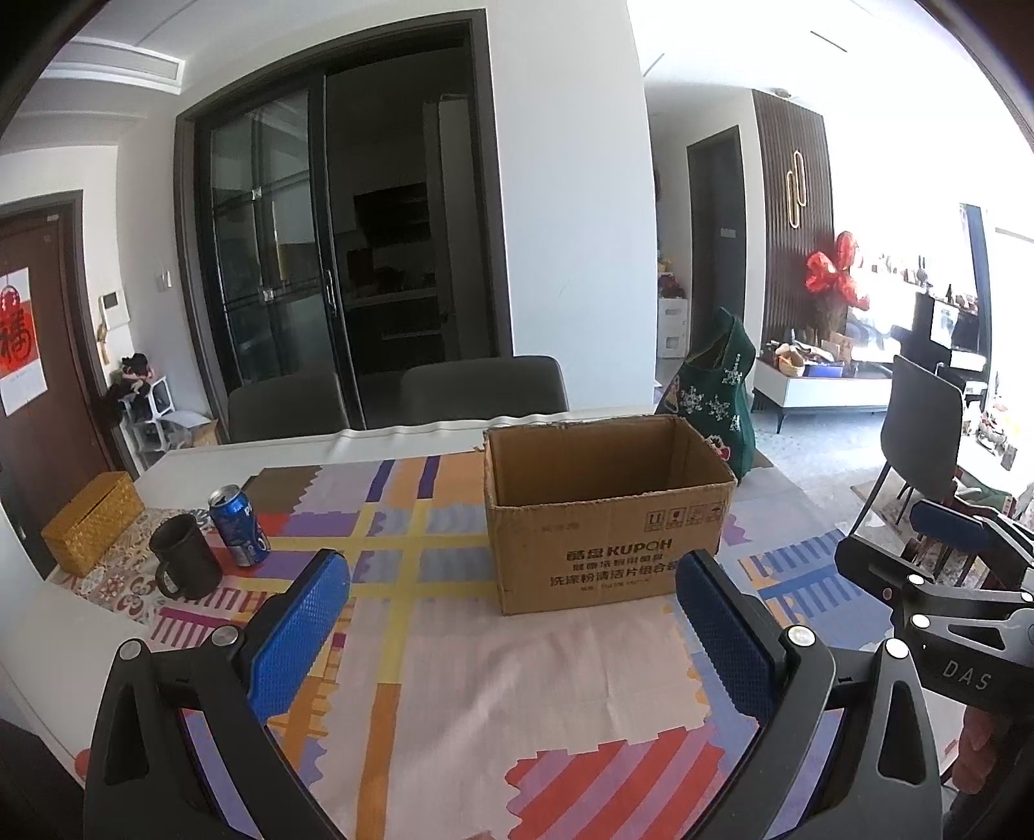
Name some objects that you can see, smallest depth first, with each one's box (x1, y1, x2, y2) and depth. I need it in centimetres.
cardboard box: [485, 415, 735, 614]; 32.5 cm
blue soda can: [208, 485, 270, 567]; 42.2 cm
green snowflake bag: [656, 308, 755, 479]; 51.3 cm
gray chair: [401, 356, 568, 425]; 87.2 cm
gray chair: [228, 371, 348, 443]; 92.7 cm
cardboard box: [189, 420, 219, 448]; 154.4 cm
cardboard box: [830, 331, 855, 362]; 195.3 cm

